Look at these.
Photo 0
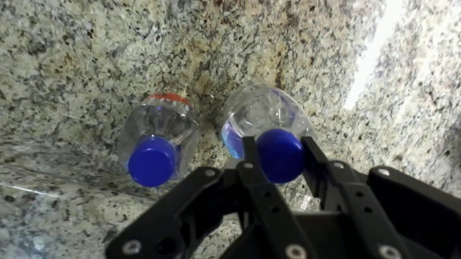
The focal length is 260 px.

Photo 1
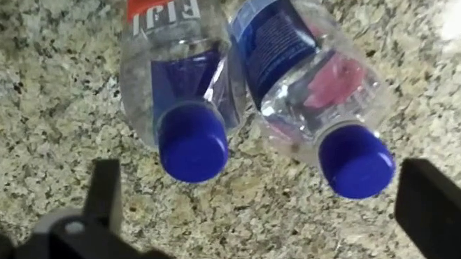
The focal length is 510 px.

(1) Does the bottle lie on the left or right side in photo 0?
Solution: Left.
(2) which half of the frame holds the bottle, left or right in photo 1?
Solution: Right.
